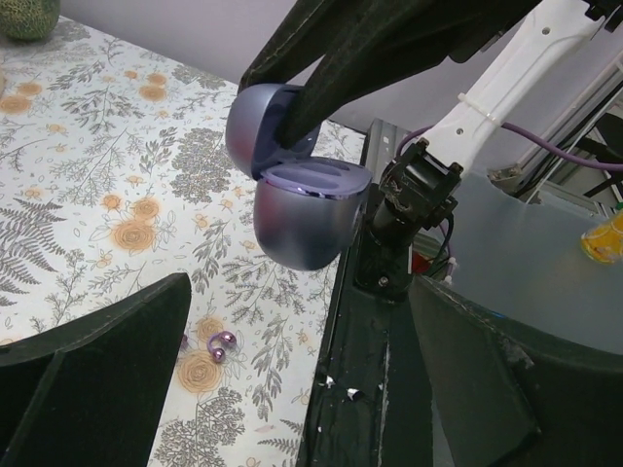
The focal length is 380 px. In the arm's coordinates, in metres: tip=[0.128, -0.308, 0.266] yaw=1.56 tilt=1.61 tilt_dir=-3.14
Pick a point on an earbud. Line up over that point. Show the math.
Earbud: pixel (226, 336)
Where the gripper would land: (300, 283)
Gap right in the picture ≈ -0.010 m
Gap up in the picture ≈ 0.090 m, after correcting for the viewing angle (in raw pixels, the point is below the landing spot)
Picture right, in the arm's axes = (cos(yaw), sin(yaw)) = (cos(1.56), sin(1.56)) = (0.011, 1.000)
Picture up, in the arm's axes = (-sin(yaw), cos(yaw)) = (-1.000, 0.011)
Move = gap right * picture right + gap up * picture up = -0.010 * (0.011, 1.000) + 0.090 * (-1.000, 0.011) = (-0.090, -0.009) m
Goal = tip + move = (0.128, -0.308) + (-0.090, -0.009) = (0.038, -0.317) m
Length of the move = sqrt((-0.090)^2 + (-0.009)^2) = 0.090 m
Lined up before moving (within 0.02 m)? 0.090 >= 0.02, so no
